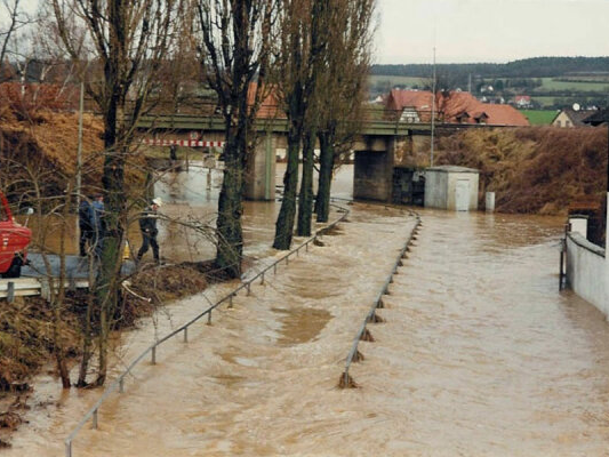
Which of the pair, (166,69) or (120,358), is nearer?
(120,358)

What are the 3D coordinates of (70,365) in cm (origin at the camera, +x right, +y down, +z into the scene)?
(-376, 219, 1643)

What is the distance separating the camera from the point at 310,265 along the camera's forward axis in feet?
105

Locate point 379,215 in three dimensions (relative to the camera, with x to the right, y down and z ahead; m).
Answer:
(4.18, -0.73, 56.64)

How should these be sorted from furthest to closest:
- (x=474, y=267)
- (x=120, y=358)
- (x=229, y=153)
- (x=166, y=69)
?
(x=474, y=267) > (x=229, y=153) > (x=166, y=69) > (x=120, y=358)

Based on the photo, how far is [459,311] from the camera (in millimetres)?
25396

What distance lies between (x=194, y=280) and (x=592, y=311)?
990 cm

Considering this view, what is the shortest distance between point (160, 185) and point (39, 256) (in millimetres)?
42560

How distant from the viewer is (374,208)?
2428 inches

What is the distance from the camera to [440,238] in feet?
146

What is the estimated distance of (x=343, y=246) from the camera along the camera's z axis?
126ft

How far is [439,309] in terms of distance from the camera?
25553 millimetres

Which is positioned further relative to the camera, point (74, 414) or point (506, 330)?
point (506, 330)

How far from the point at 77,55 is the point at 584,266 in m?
14.9

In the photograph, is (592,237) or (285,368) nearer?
(285,368)

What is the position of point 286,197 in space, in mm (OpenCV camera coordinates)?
(-611, -1051, 34221)

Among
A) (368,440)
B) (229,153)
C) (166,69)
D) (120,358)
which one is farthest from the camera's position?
(229,153)

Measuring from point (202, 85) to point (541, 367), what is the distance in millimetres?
14489

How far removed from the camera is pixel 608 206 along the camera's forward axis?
24.3 meters

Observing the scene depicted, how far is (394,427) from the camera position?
14286 millimetres

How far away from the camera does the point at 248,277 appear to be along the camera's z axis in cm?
2779

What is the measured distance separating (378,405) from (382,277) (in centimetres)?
1530

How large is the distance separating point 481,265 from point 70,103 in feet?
70.5
